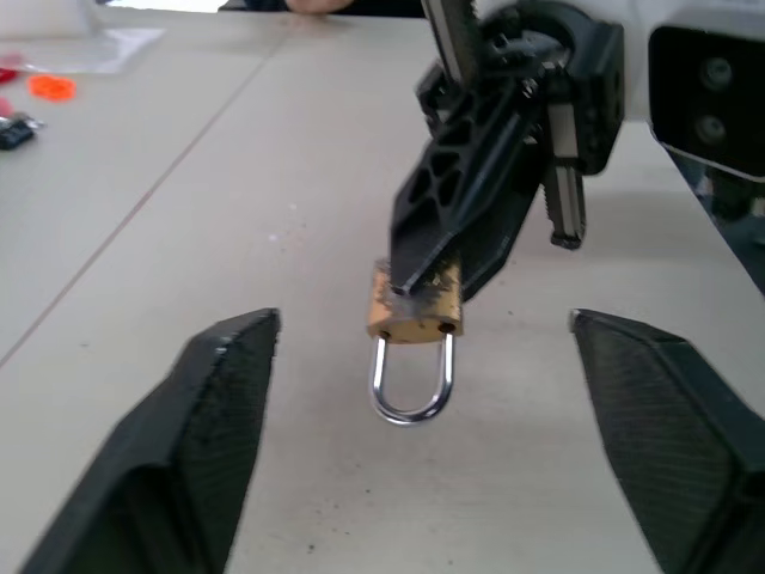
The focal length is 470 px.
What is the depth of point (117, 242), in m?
0.282
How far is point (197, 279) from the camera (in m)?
0.259
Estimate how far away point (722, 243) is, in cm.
28.9
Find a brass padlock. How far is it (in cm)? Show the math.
Pixel: (426, 316)
Endpoints: (375, 342), (454, 344)
Apparent size = sqrt((454 - 375)**2 + (344 - 342)**2) = 79 px
True size ~ 1.9 cm
Depth = focal length * true size / apparent size = 470 * 1.9 / 79 = 11.3 cm
